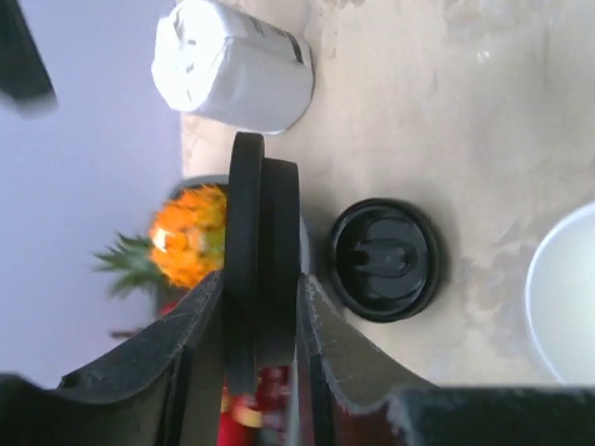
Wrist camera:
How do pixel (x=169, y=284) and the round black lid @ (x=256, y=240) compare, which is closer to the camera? the round black lid @ (x=256, y=240)
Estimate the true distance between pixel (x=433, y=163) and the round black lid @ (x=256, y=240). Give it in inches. approx. 10 in
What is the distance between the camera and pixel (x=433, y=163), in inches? approx. 14 in
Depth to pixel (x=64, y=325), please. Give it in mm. approx. 536 mm
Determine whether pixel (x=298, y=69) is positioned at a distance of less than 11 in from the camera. no
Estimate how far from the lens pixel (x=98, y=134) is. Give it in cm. approx. 60 cm
